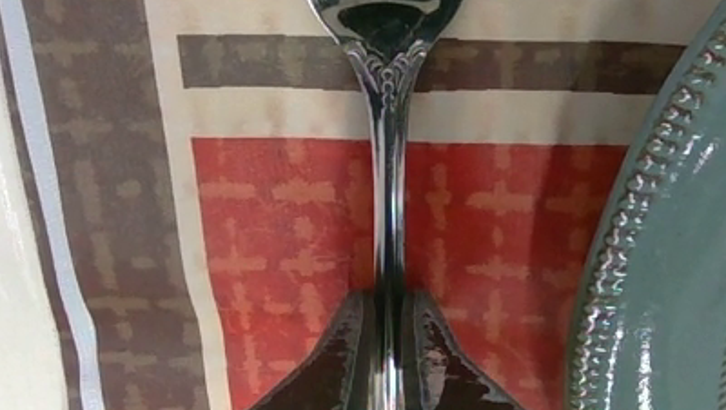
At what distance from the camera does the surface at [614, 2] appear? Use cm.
Roughly 12.1 cm from the viewpoint.
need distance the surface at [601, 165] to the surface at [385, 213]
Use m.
Approximately 0.038 m.
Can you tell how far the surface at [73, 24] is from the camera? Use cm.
13.2 cm from the camera.
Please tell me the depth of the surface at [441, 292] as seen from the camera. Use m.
That's 0.147 m.
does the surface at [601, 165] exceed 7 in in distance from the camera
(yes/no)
No
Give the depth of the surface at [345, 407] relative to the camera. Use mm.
Estimated at 89 mm.
